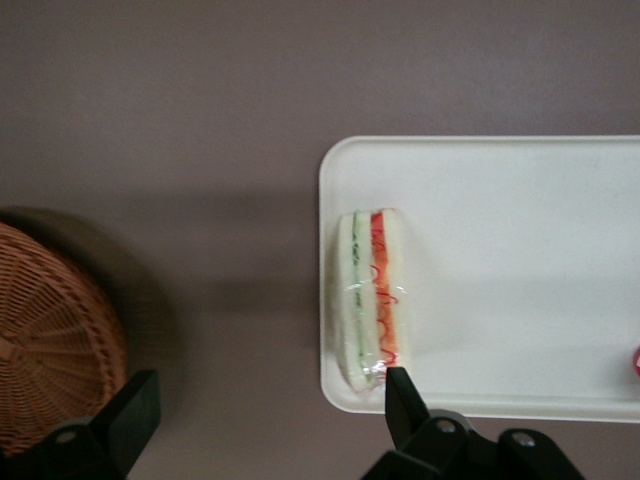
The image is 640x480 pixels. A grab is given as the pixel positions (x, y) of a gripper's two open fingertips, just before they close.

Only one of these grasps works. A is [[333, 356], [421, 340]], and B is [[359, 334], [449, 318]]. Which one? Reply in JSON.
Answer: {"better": "A", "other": "finger_hits_object"}

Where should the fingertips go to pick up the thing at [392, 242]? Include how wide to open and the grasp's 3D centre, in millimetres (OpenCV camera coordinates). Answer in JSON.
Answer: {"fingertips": [[326, 312], [418, 321]], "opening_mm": 73, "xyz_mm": [39, 57, 308]}

